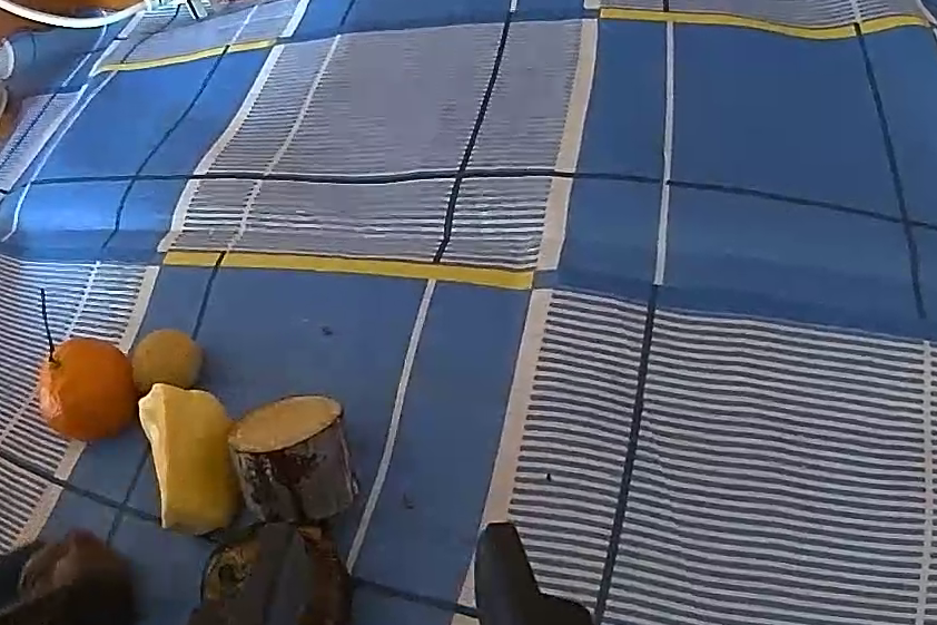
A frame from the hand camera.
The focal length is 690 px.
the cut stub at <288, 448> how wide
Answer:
33 mm.
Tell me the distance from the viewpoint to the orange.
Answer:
237 mm.
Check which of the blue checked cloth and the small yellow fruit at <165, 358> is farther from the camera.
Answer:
The small yellow fruit.
